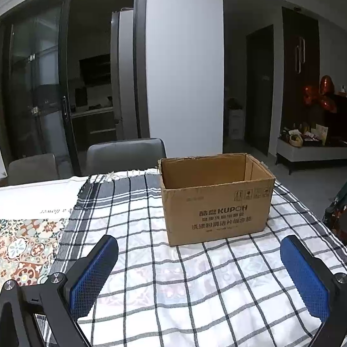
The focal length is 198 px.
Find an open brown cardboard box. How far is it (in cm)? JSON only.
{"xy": [217, 200], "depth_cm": 37.8}
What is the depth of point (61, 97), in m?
1.233
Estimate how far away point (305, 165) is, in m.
2.564
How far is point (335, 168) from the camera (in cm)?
259.5
